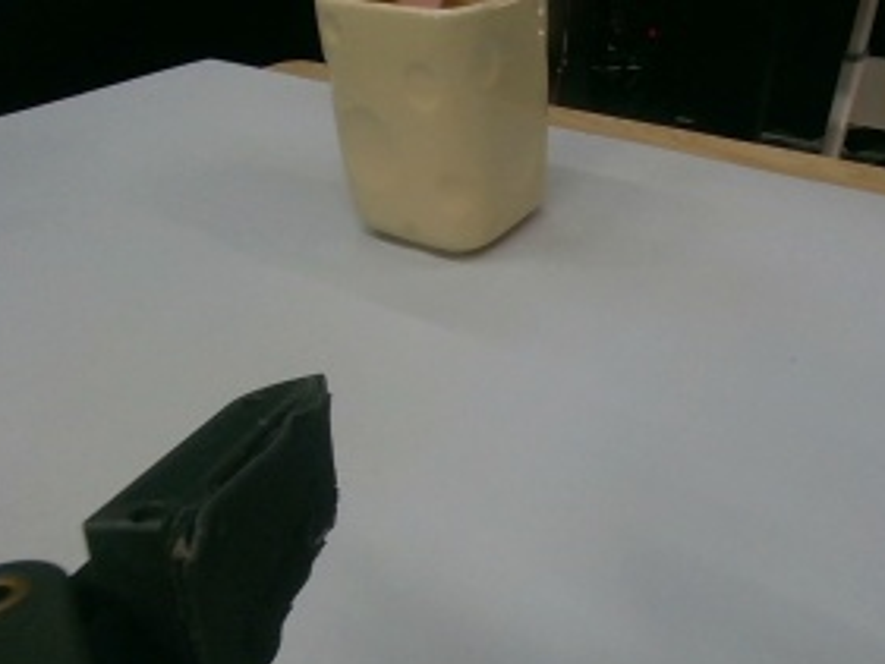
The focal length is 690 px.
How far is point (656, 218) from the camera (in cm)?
36.8
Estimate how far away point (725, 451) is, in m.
0.230
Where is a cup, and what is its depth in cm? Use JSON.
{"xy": [439, 70], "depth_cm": 27.4}
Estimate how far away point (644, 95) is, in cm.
190.4
